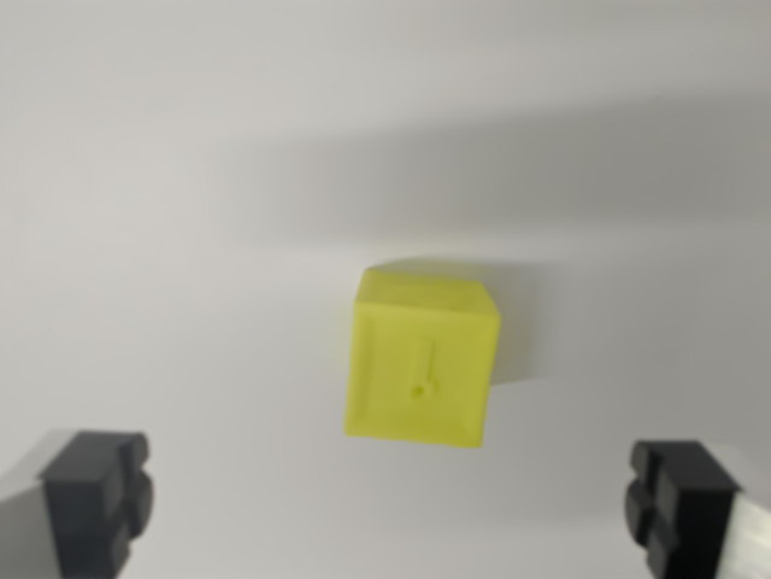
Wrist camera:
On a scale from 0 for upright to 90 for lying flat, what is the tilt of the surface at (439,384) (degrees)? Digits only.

89

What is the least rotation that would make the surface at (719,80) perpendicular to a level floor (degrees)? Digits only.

90

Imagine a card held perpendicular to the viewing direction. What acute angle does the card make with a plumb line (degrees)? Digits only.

74

